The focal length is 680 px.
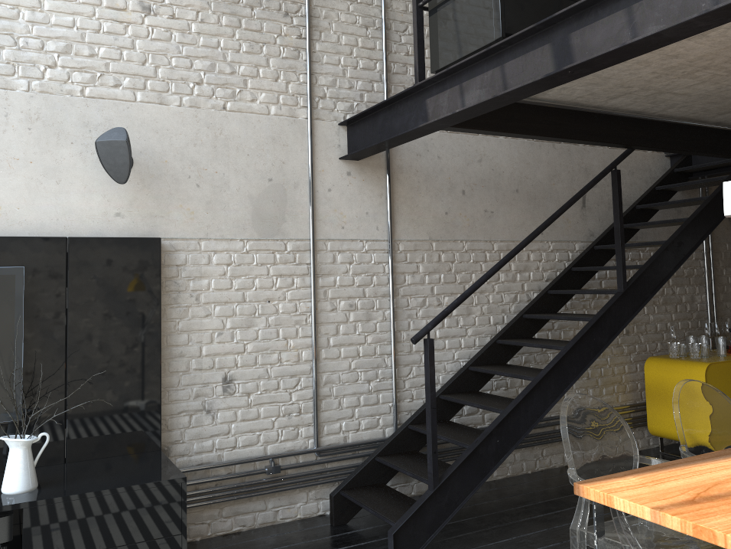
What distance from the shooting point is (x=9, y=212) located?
3549 mm

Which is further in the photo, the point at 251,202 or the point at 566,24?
the point at 251,202

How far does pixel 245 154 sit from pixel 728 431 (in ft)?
9.78

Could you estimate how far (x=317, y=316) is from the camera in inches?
172

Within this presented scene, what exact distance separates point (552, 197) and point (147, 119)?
10.2ft

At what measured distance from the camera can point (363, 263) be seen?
14.8 feet

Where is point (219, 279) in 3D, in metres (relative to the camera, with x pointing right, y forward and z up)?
(-0.87, 4.06, -0.03)

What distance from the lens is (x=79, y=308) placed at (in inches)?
142

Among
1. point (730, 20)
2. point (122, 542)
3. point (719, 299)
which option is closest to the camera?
point (730, 20)

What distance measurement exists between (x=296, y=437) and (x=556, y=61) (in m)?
2.72

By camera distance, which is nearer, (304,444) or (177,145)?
(177,145)

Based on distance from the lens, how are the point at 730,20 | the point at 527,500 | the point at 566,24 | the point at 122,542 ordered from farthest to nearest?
the point at 527,500, the point at 122,542, the point at 566,24, the point at 730,20

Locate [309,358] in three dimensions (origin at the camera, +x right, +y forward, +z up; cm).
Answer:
(-35, 432, -53)

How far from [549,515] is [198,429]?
2.17 m

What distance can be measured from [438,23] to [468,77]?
47 cm

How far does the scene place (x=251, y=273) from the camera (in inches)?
164

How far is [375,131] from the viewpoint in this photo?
412cm

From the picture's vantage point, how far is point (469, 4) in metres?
3.29

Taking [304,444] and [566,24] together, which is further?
[304,444]

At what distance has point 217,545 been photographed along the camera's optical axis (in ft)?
12.8

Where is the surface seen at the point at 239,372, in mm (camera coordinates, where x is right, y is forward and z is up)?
(-754, 4114, -584)

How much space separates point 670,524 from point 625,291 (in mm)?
2517

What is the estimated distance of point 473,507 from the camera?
4409 millimetres
